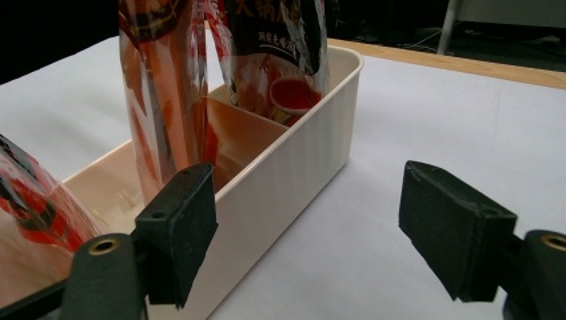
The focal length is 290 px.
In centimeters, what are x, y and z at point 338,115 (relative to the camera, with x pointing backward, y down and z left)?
(-19.0, -2.9, -3.7)

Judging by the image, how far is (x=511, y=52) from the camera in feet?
5.20

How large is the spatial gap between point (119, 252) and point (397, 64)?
0.38 meters

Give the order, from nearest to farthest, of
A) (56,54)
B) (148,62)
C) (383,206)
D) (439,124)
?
(148,62), (383,206), (439,124), (56,54)

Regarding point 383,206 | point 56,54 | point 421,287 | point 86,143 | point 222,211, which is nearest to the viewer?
point 222,211

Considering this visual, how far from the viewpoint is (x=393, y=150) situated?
0.26 meters

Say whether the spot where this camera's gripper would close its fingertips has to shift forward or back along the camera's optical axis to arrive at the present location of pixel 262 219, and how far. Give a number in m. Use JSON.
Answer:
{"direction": "forward", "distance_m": 0.057}

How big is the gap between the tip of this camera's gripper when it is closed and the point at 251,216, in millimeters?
57

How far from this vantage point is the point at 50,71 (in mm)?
513

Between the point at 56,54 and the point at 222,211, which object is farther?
the point at 56,54

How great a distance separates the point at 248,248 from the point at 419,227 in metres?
0.11

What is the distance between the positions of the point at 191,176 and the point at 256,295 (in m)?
0.13

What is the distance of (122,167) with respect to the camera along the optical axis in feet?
0.76

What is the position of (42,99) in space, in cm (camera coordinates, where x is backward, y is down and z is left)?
(-43.6, -9.2, 36.4)

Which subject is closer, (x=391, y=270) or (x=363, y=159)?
(x=391, y=270)

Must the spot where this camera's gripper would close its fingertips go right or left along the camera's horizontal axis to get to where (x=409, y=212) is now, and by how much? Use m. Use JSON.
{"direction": "right", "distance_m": 0.032}

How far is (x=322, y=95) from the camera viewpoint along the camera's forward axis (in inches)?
6.82

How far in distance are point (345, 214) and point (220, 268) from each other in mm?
103

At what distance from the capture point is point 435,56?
1.327ft

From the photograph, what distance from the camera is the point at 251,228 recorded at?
16.3 centimetres

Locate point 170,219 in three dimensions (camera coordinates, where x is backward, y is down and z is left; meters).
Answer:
(-0.066, 0.014, 0.026)

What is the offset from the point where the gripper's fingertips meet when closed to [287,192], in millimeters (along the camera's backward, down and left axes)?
(-69, 14, 6)

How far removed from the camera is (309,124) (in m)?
0.16

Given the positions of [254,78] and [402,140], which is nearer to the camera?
[254,78]

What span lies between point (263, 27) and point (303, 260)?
0.521 feet

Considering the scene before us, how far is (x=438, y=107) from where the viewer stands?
29.5cm

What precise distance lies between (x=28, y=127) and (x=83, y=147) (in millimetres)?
120
